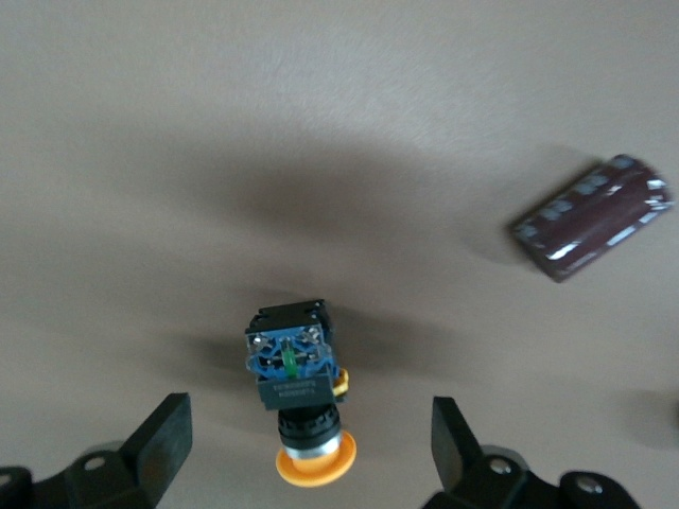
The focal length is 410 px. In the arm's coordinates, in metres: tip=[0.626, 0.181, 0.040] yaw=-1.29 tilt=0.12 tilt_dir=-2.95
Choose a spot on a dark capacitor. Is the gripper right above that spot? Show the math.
Dark capacitor: at (621, 195)
Where the gripper would land: (317, 386)
Offset right in the picture ≈ 0.120 m
Offset up in the picture ≈ 0.082 m
Picture right, in the arm's axes = (cos(yaw), sin(yaw)) = (cos(-1.29), sin(-1.29)) = (0.277, -0.961)
Picture up, in the arm's axes = (-sin(yaw), cos(yaw)) = (0.961, 0.277)
Move = offset right × picture right + offset up × picture up = 0.120 × (0.277, -0.961) + 0.082 × (0.961, 0.277) = (0.112, -0.093) m
Target = tip + move = (0.626, 0.181) + (0.112, -0.093) = (0.738, 0.088) m
Distance to move = √(0.112² + (-0.093)²) = 0.146 m
Lined up (within 0.02 m)? 0.146 ≥ 0.02, so no
